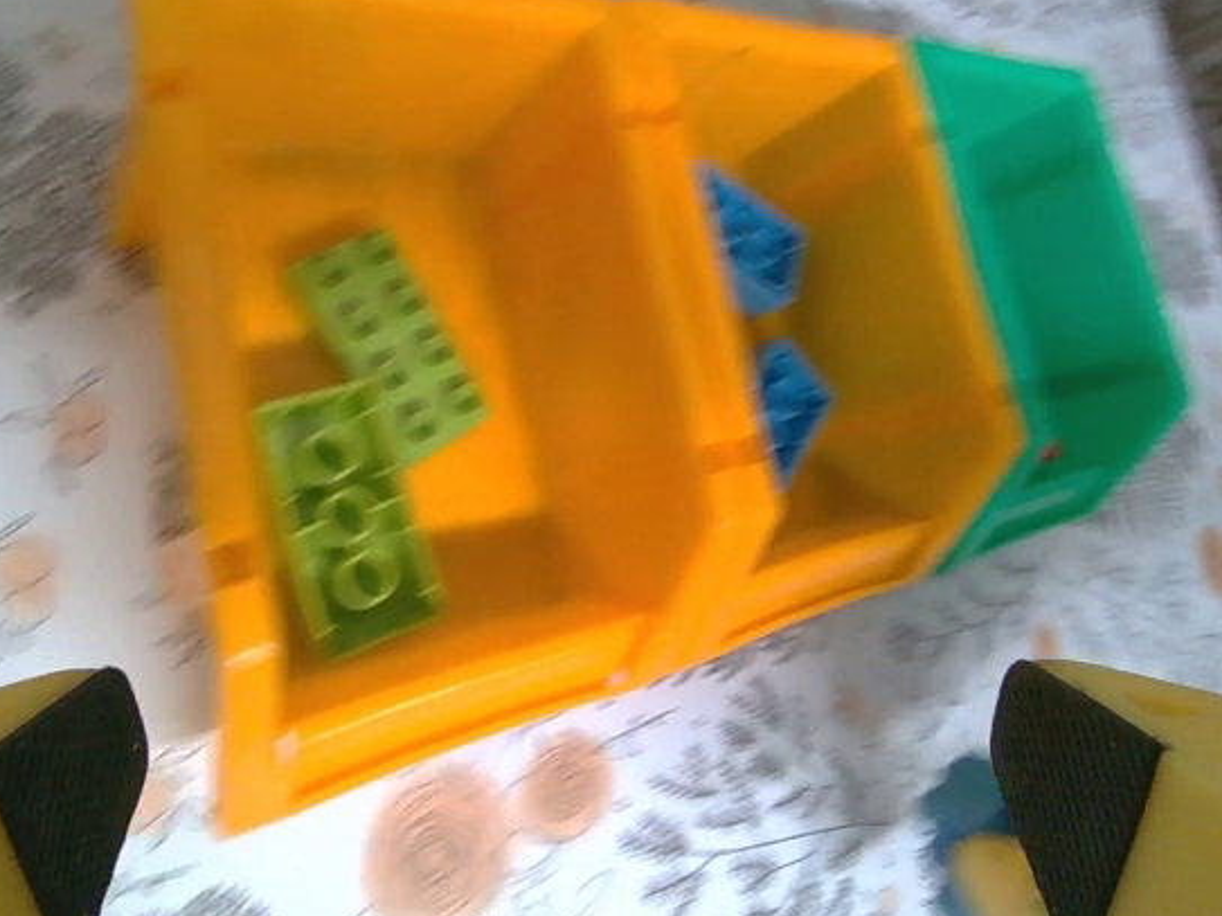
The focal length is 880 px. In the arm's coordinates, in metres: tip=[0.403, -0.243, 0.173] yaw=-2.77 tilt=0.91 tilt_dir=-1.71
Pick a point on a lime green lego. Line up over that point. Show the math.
Lime green lego: at (356, 554)
Going straight down, the gripper lands at: (282, 691)
Offset right in the image ≈ 0.019 m
Offset up in the image ≈ 0.031 m
Image right, in the arm's axes = (cos(yaw), sin(yaw)) = (cos(-2.77), sin(-2.77)) = (-0.932, -0.363)
Image up, in the arm's axes = (-sin(yaw), cos(yaw)) = (0.363, -0.932)
Move = offset right × image right + offset up × image up = 0.019 × (-0.932, -0.363) + 0.031 × (0.363, -0.932) = (-0.006, -0.036) m
New position = tip + move = (0.403, -0.243) + (-0.006, -0.036) = (0.397, -0.279) m
Length of the move = √((-0.006)² + (-0.036)²) = 0.036 m
Already lined up (within 0.02 m)? 0.036 ≥ 0.02, so no
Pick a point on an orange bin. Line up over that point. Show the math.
Orange bin: at (327, 97)
Going straight down, the gripper lands at: (282, 691)
Offset right in the image ≈ -0.001 m
Offset up in the image ≈ 0.145 m
Image right, in the arm's axes = (cos(yaw), sin(yaw)) = (cos(-2.77), sin(-2.77)) = (-0.932, -0.363)
Image up, in the arm's axes = (-sin(yaw), cos(yaw)) = (0.363, -0.932)
Move = offset right × image right + offset up × image up = -0.001 × (-0.932, -0.363) + 0.145 × (0.363, -0.932) = (0.054, -0.135) m
New position = tip + move = (0.403, -0.243) + (0.054, -0.135) = (0.457, -0.378) m
Length of the move = √(0.054² + (-0.135)²) = 0.145 m
Already lined up (within 0.02 m)? 0.145 ≥ 0.02, so no
